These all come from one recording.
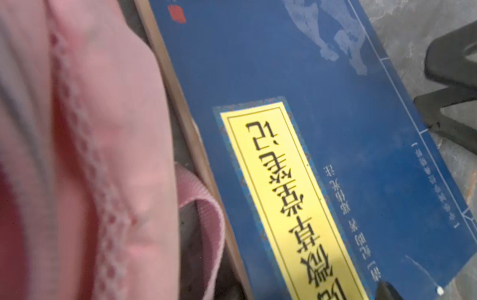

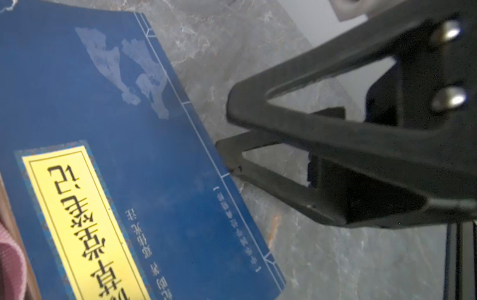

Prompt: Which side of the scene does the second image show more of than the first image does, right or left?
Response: right

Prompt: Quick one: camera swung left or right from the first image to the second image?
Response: right

